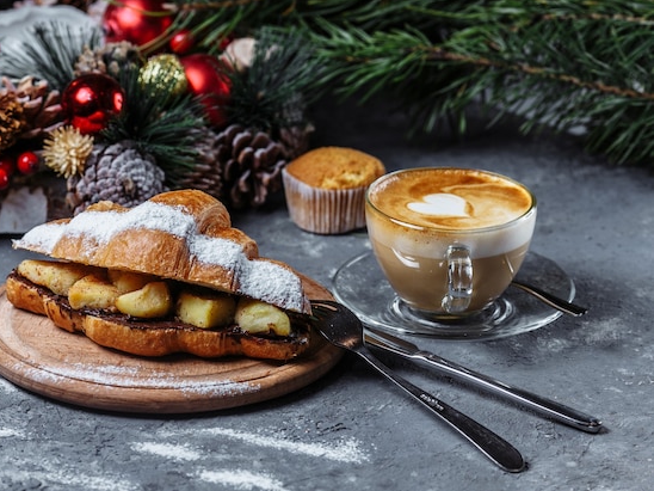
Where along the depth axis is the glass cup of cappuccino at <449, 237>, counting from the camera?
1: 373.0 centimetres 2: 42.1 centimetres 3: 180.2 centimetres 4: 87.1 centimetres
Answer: 4
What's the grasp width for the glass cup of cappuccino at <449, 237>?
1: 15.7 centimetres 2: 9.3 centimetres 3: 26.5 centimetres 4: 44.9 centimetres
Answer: 2
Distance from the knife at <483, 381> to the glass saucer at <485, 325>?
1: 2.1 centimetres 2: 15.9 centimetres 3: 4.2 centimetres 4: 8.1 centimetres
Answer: 4
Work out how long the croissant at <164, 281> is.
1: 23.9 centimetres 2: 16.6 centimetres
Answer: 2
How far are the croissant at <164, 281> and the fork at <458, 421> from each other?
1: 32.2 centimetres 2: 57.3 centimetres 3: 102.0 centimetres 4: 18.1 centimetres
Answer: 4
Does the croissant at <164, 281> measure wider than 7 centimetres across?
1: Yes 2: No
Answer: 1
